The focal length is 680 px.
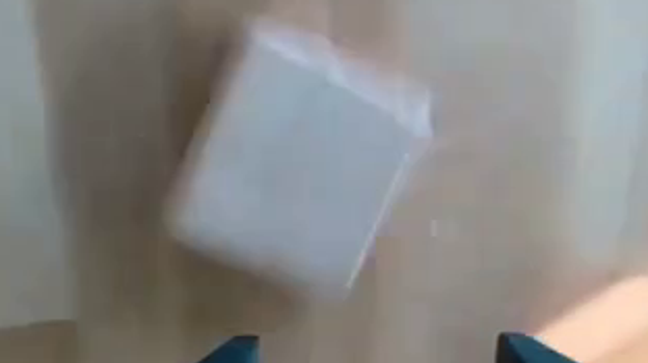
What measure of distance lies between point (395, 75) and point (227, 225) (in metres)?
0.04

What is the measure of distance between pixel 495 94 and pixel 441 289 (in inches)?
1.46

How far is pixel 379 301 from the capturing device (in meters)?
0.12

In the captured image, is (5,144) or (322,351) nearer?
(5,144)

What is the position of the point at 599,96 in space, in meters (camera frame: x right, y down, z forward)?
(0.051, -0.015, 0.126)

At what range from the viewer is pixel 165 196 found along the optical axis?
0.359 ft

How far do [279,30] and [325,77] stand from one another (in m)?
0.01

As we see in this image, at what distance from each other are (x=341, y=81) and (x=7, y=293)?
0.06 m

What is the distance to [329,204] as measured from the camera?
0.12 m

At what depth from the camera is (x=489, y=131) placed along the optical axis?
0.400 feet

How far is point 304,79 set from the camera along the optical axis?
0.365 ft

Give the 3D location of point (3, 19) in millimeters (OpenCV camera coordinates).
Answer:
(-46, -23, 98)

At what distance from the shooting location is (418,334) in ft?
0.42

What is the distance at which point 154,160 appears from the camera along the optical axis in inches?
4.25

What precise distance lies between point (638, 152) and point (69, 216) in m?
0.10

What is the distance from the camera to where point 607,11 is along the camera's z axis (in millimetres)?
123

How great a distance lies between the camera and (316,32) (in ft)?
0.36

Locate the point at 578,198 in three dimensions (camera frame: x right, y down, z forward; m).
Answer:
(0.049, 0.003, 0.130)
